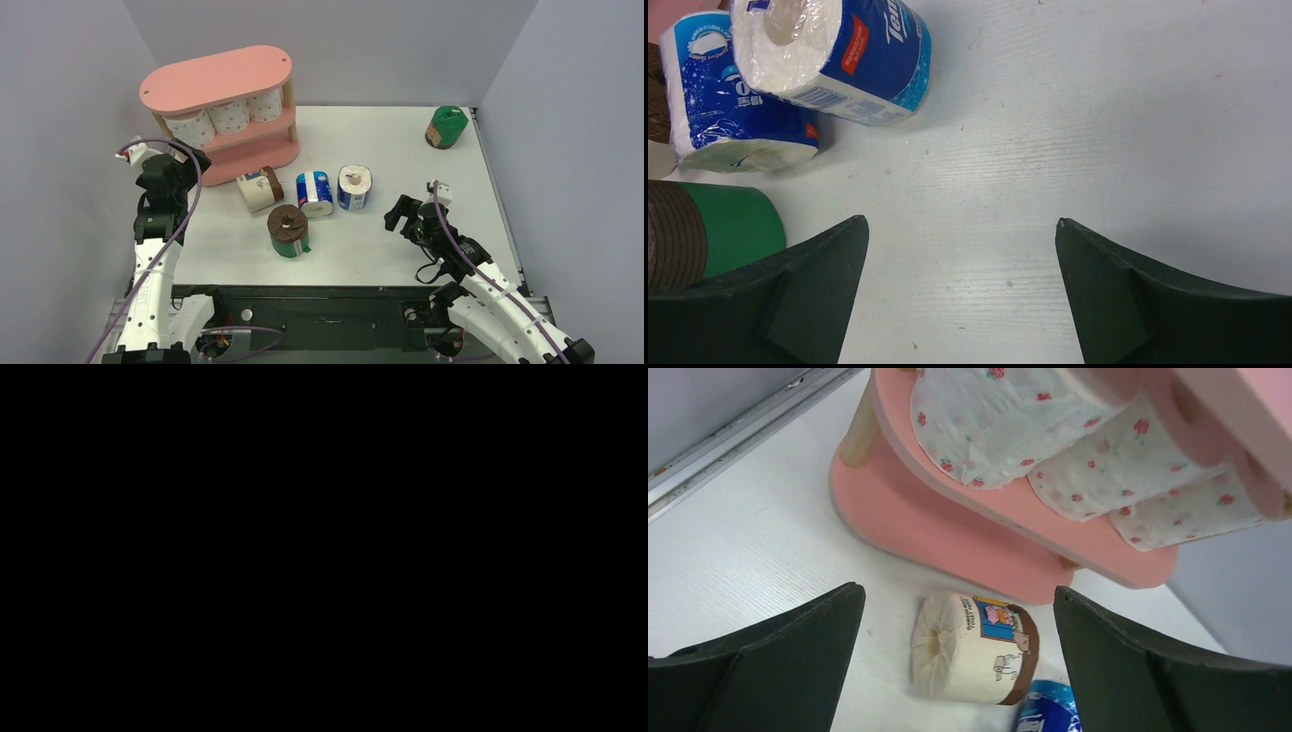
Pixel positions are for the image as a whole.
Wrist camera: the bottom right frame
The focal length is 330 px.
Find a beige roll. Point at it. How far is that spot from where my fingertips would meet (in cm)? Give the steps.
Where the fingertips would meet: pixel (956, 591), depth ≈ 14.9 cm
Beige roll: pixel (974, 649), depth ≈ 32.8 cm
Forward = object depth - fingertip depth = 32.8 - 14.9 = 17.9 cm
Right of the fingertips ≈ 1.2 cm
Down from the fingertips ≈ 7.8 cm
Total distance = √(forward² + right² + down²) = √(17.9² + 1.2² + 7.8²) = 19.6 cm
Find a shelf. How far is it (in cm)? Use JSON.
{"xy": [951, 527], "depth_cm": 44.1}
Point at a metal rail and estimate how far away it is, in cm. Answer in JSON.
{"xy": [740, 436], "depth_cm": 36.9}
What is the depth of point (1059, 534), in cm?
30.1
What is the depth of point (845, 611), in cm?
12.9
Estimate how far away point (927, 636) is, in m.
0.380
